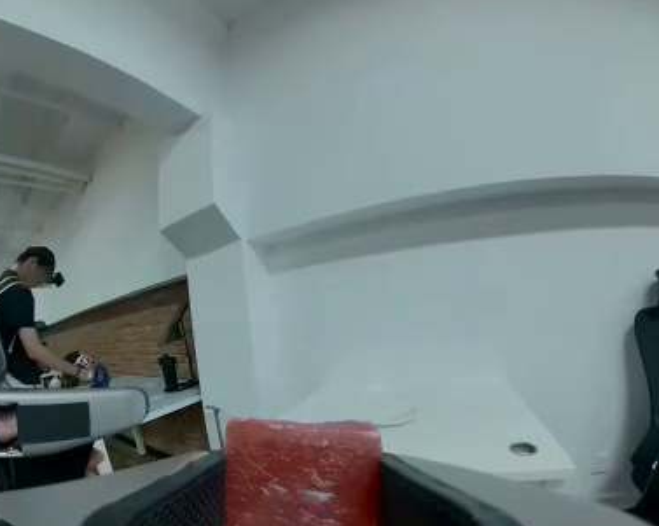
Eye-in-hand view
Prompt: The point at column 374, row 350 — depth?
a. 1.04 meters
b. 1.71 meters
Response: a

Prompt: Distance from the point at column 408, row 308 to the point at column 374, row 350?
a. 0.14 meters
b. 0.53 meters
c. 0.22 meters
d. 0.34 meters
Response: c

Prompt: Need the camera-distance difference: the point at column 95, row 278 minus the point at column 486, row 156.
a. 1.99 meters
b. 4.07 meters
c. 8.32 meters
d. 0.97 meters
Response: d

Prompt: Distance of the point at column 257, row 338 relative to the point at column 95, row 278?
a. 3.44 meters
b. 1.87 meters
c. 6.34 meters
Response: b

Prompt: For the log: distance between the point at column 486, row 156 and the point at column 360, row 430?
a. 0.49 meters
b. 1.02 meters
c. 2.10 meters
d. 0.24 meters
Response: b

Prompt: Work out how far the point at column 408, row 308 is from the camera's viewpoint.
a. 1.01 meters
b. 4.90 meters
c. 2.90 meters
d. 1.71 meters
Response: a

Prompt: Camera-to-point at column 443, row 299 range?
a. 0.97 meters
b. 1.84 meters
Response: a

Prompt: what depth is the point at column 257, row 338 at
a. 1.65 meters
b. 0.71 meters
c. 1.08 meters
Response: c

